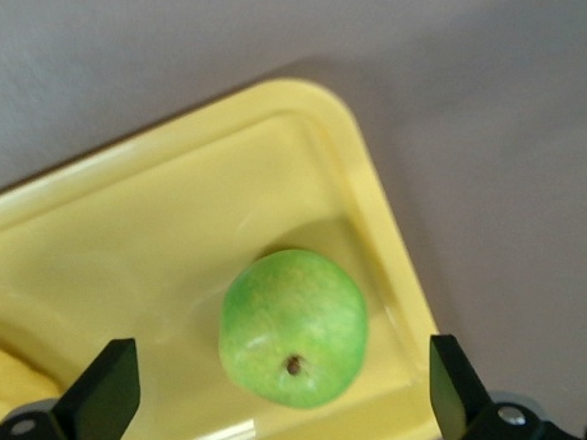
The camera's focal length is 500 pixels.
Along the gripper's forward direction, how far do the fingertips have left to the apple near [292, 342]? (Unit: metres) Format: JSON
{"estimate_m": 0.076}
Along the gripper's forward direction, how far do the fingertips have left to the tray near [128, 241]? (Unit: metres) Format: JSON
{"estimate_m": 0.132}
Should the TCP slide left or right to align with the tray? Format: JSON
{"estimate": "left"}
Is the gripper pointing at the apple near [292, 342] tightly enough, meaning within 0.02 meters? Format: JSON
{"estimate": false}
